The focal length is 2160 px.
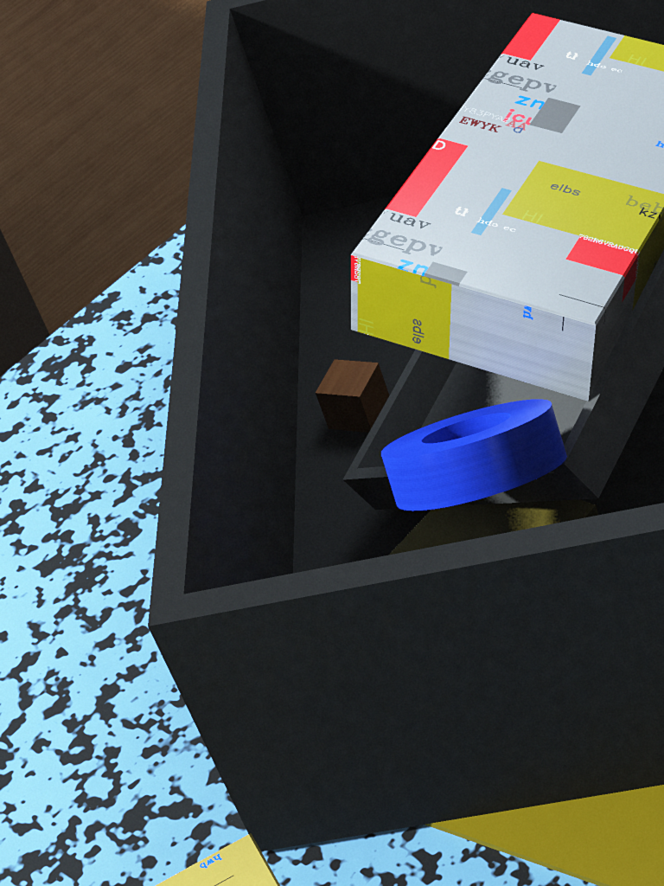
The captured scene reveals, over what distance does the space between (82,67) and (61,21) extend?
138 millimetres

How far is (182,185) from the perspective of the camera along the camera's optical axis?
2501mm

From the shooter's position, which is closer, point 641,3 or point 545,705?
point 545,705

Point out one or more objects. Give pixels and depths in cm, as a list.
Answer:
- box (528, 214): 78.1 cm

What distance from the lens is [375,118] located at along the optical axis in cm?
99.4

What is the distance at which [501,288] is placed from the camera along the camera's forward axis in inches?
29.56

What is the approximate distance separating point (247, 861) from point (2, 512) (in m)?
0.31

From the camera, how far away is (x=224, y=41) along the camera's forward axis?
3.071 feet

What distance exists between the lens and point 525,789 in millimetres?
737

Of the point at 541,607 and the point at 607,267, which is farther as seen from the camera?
the point at 607,267

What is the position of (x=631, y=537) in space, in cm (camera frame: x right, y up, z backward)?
(9.1, -2.9, -65.6)

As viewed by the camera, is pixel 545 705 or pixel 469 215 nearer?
pixel 545 705

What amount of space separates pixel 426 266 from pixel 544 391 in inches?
3.38

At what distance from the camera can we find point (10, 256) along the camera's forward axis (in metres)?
2.16

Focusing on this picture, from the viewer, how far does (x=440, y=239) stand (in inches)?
30.36

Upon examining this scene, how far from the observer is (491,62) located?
97.3 cm

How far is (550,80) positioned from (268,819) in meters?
0.31

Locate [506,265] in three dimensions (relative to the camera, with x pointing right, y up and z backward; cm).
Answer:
(6.1, 6.2, -76.0)
